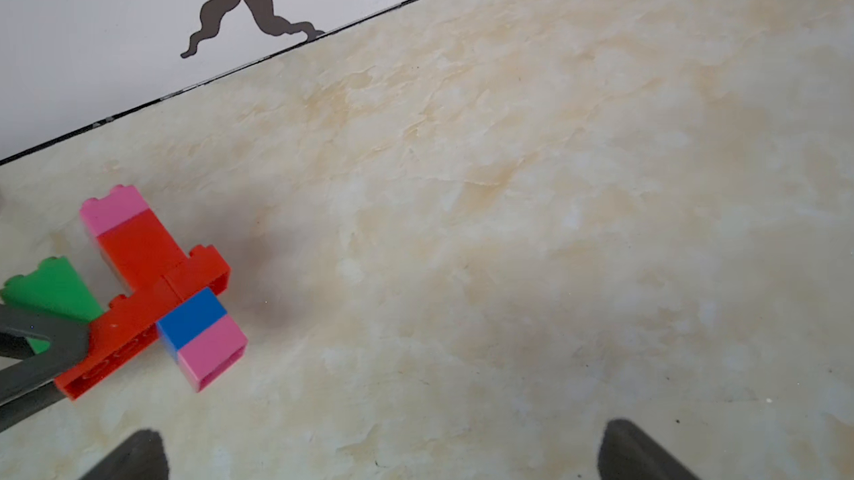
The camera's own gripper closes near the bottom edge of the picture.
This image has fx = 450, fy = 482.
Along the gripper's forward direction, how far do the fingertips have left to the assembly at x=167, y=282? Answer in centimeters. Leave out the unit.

14.2

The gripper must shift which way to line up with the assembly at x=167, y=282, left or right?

left

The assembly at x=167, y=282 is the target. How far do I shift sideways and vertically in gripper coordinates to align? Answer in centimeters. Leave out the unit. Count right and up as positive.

[-12.2, -6.5]

